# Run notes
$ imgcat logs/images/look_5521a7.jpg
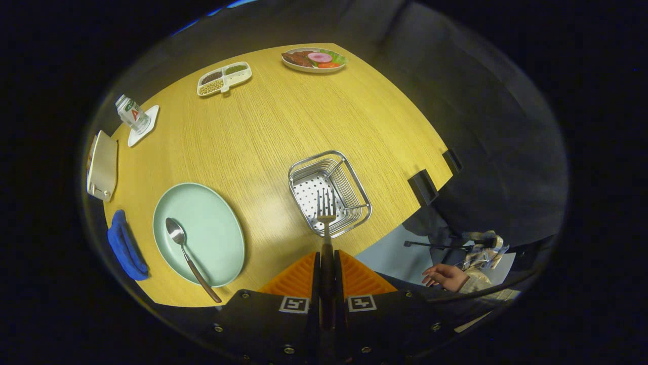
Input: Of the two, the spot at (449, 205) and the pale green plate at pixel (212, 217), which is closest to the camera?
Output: Between the pale green plate at pixel (212, 217) and the spot at (449, 205), the nearer to the camera turns out to be the pale green plate at pixel (212, 217).
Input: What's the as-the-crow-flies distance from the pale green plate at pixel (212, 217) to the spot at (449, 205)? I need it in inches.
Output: The Euclidean distance from the pale green plate at pixel (212, 217) to the spot at (449, 205) measures 47.8 inches.
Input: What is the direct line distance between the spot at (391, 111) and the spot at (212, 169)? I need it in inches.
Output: The distance separating the spot at (391, 111) and the spot at (212, 169) is roughly 18.0 inches.
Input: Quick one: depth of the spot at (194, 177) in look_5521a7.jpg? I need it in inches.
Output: The distance between the lens and the spot at (194, 177) in look_5521a7.jpg is 9.1 inches.
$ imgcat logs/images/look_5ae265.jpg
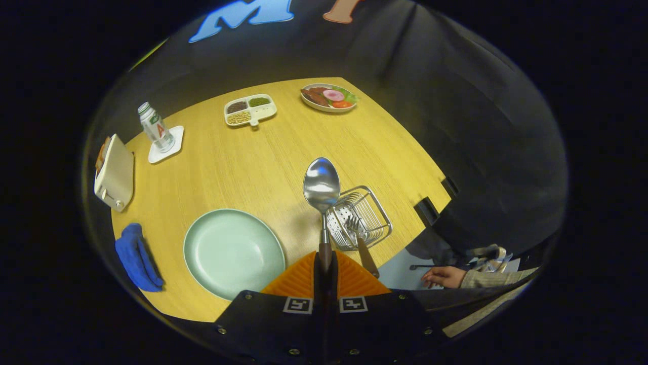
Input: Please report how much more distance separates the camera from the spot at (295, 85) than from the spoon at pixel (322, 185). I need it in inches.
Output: Subtracting the depth of the spoon at pixel (322, 185) from that of the spot at (295, 85) gives 15.3 inches.
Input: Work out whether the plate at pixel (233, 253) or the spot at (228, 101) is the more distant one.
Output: Looking at the plate at pixel (233, 253) and the spot at (228, 101), the one further back is the spot at (228, 101).
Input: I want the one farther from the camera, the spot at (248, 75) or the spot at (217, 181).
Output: Of the spot at (248, 75) and the spot at (217, 181), the one with the larger depth is the spot at (248, 75).
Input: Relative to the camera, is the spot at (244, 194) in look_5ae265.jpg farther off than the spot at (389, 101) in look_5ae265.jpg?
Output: No
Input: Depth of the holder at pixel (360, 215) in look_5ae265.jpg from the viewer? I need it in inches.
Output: The distance from the camera to the holder at pixel (360, 215) in look_5ae265.jpg comes out to 13.0 inches.
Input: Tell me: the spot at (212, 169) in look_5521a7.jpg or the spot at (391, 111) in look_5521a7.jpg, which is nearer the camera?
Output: Looking at the spot at (212, 169) in look_5521a7.jpg and the spot at (391, 111) in look_5521a7.jpg, the camera sits closer to the spot at (212, 169) in look_5521a7.jpg.
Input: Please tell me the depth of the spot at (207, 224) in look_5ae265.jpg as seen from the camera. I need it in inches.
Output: Relative to the camera, the spot at (207, 224) in look_5ae265.jpg sits at a depth of 9.5 inches.
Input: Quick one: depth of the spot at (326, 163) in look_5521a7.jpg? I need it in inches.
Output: Looking through the camera, the spot at (326, 163) in look_5521a7.jpg is about 9.7 inches away.
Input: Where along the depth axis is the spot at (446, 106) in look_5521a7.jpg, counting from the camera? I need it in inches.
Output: The scene depth at the spot at (446, 106) in look_5521a7.jpg is 12.7 inches.
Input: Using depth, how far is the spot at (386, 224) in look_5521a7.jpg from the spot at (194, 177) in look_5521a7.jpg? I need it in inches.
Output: In the real scene, the spot at (386, 224) in look_5521a7.jpg and the spot at (194, 177) in look_5521a7.jpg are separated by 15.3 inches, point to point.
